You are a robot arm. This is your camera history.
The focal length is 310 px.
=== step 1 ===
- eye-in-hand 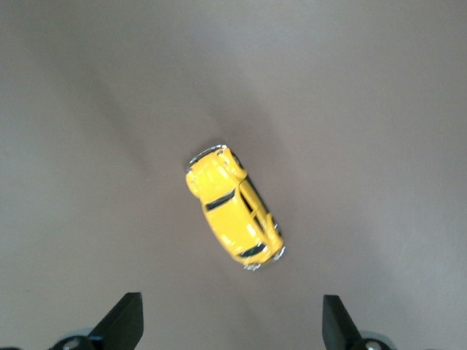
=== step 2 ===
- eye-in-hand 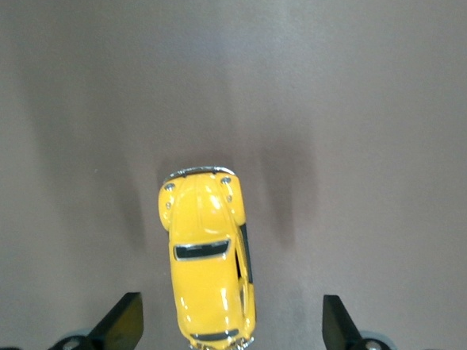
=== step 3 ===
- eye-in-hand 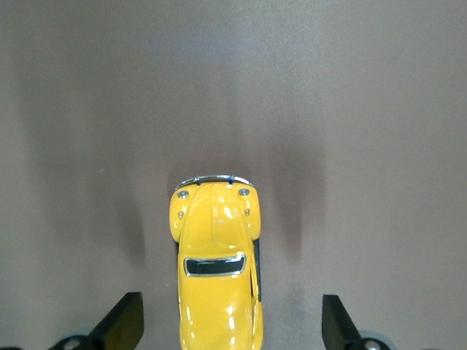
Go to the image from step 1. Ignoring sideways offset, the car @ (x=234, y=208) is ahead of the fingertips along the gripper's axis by 8.0 centimetres.
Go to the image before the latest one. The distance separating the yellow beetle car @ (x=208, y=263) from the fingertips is 2.7 centimetres.
